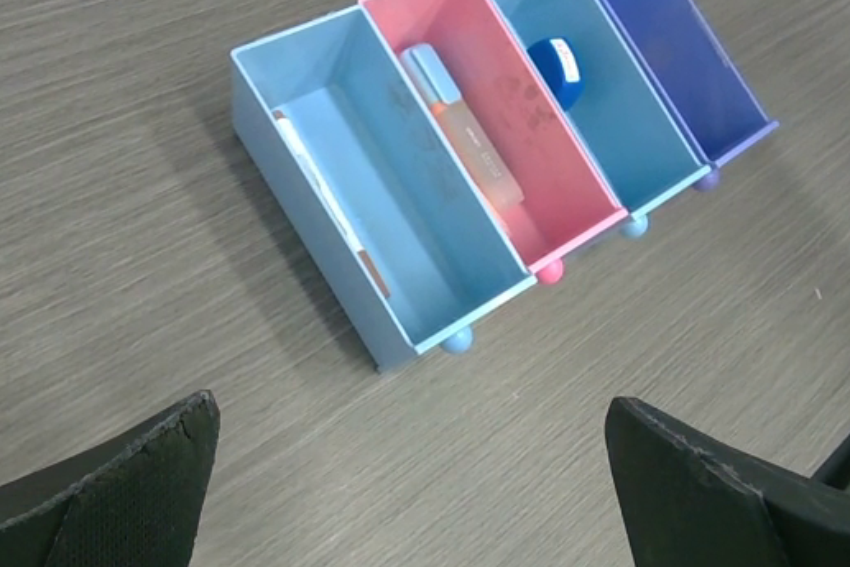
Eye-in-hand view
<question>to reach the pink bin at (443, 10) do the jaws go right? (yes/no)</question>
<answer>yes</answer>
